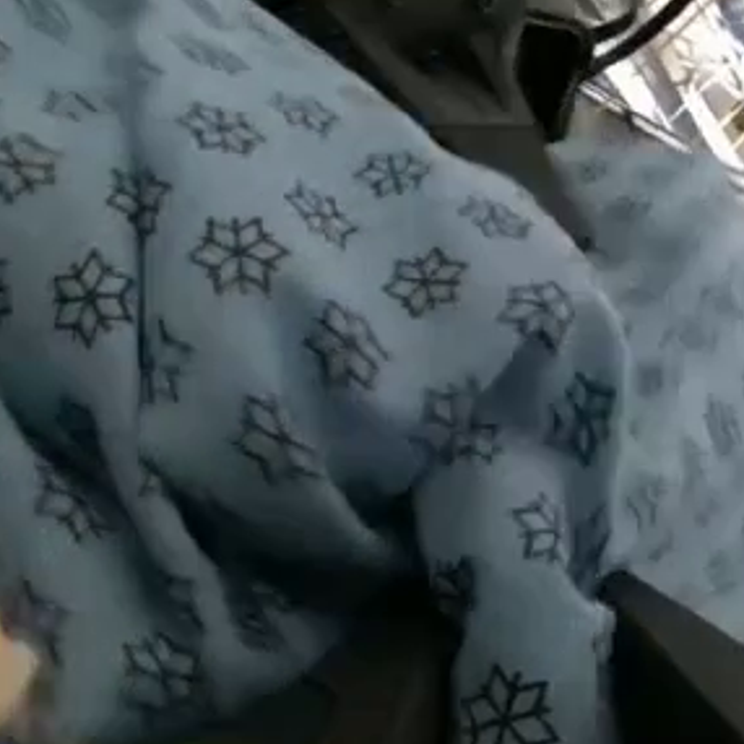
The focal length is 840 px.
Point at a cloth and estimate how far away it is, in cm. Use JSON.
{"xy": [269, 375], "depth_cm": 8.9}
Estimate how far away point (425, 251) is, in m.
0.097
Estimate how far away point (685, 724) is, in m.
0.075
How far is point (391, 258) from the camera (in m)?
0.097
